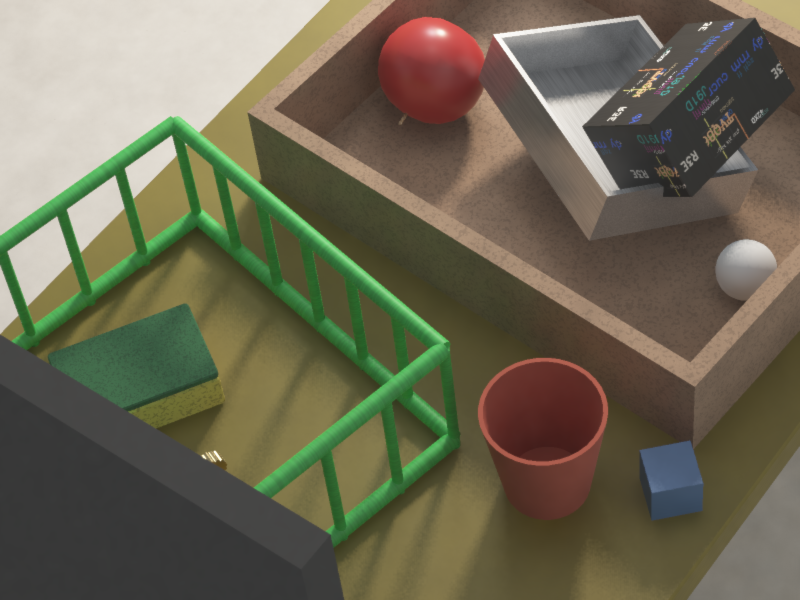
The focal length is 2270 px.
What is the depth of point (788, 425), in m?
1.534
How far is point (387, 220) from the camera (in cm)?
160.9
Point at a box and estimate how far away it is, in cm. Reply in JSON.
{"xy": [690, 107], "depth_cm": 154.7}
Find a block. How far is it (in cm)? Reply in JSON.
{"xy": [671, 480], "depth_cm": 147.5}
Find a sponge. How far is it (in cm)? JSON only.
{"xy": [148, 367], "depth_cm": 156.2}
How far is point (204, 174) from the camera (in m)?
1.713
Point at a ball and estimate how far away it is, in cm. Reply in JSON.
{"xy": [744, 268], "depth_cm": 156.4}
